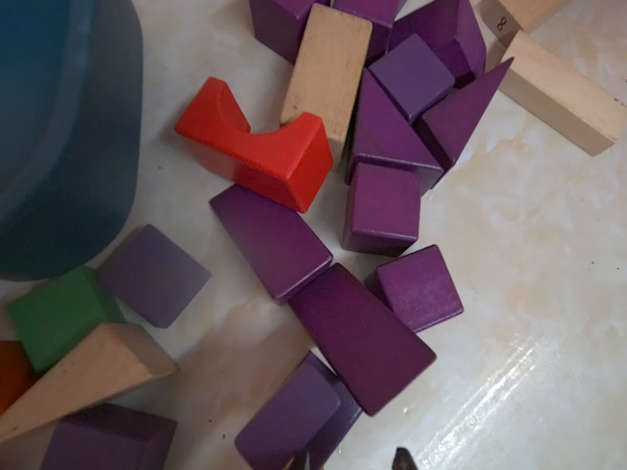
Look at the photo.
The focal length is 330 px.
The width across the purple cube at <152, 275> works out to 0.035 m.
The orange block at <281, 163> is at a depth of 0.126 m.
